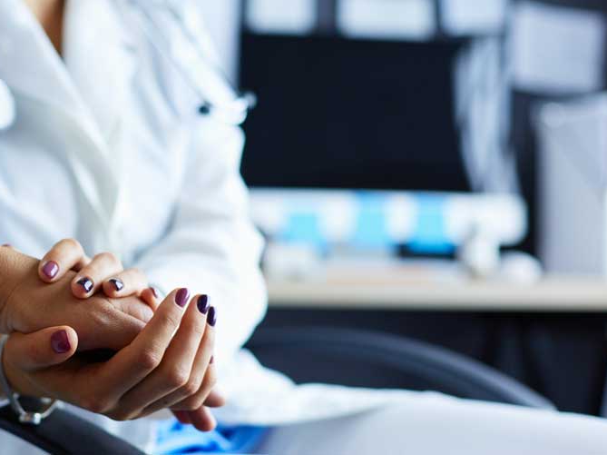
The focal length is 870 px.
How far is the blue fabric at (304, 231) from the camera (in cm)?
204.5
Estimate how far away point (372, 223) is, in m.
2.082
